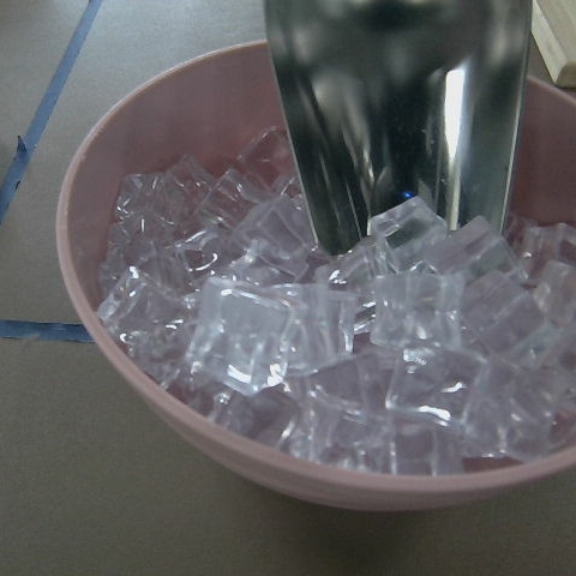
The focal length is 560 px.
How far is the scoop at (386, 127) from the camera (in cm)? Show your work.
Actual span ≈ 8.7 cm
Endpoints: (287, 127), (517, 127)
Apparent span = 517 - 287 = 230 px
Depth = focal length * actual span / apparent span = 560 * 8.7 / 230 = 21.2 cm
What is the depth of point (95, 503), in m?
0.218
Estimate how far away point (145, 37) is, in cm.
41.6
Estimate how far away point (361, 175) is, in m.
0.221
